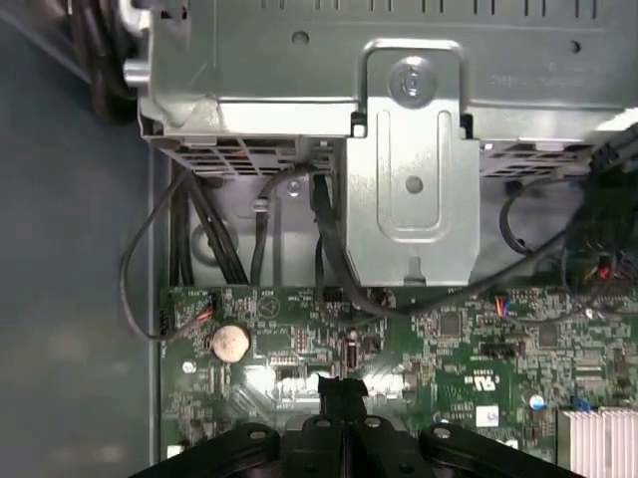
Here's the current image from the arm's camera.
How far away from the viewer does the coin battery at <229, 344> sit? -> about 22 cm
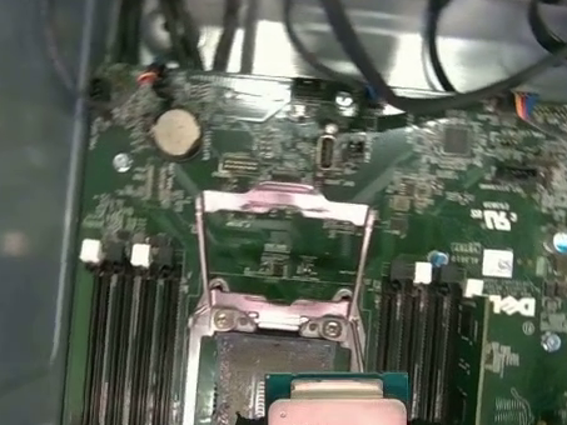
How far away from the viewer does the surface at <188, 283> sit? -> about 22 cm
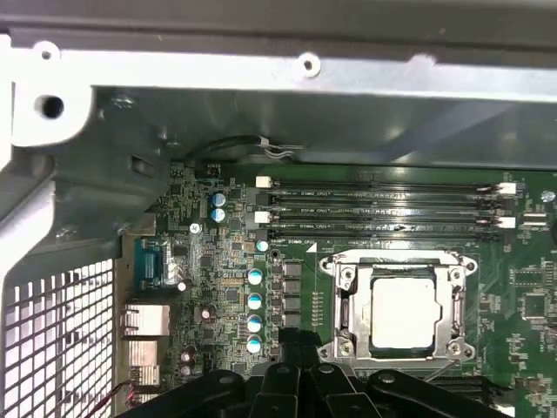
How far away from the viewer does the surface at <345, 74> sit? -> about 7 cm
